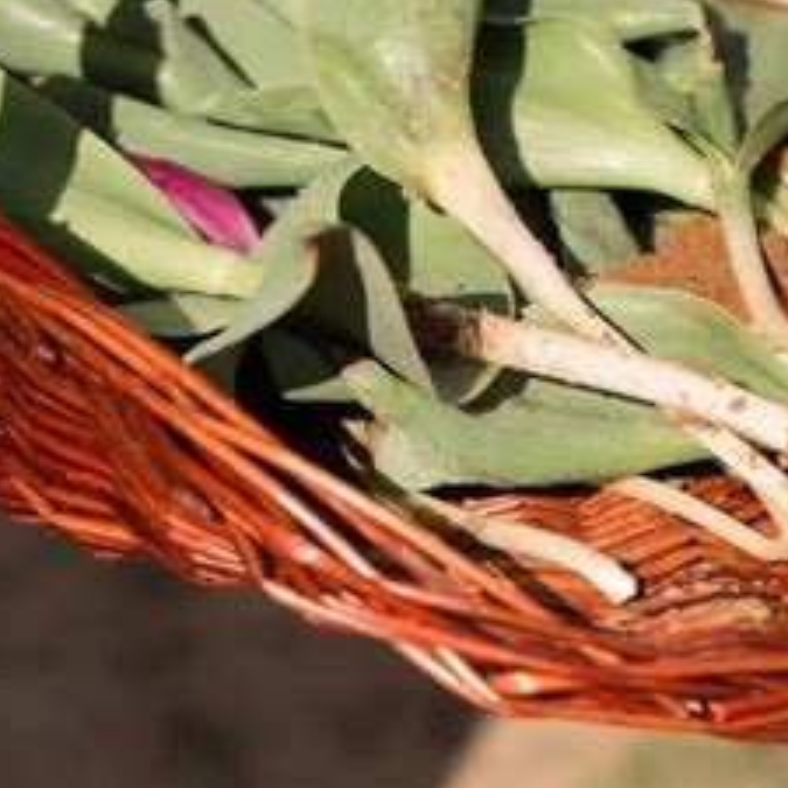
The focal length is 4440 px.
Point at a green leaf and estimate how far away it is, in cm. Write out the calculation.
Location: (513, 436)
Endpoints: (379, 429), (705, 453)
Span in the image = sqrt((705 - 379)^2 + (453 - 429)^2) = 327 px
Real span ≈ 7.0 cm
Distance = focal length * real span / span in the image = 4440 * 7.0 / 327 = 95.0 cm
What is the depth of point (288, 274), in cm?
90.3
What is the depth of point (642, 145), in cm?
99.0
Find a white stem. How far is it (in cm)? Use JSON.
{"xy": [618, 372], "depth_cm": 94.2}
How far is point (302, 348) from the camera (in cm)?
95.1
